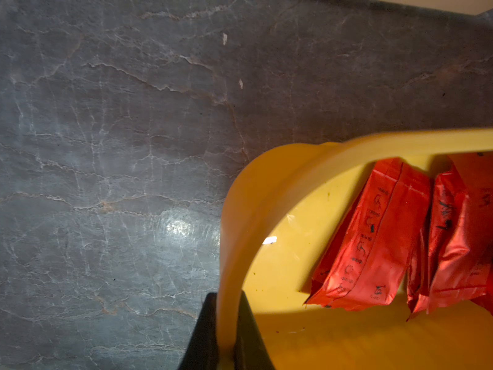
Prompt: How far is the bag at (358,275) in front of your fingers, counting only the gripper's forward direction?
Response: 3.1 centimeters

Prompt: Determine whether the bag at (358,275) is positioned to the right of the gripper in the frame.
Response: yes

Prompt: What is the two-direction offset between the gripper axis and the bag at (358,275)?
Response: 8.5 centimeters to the right and 2.1 centimeters down

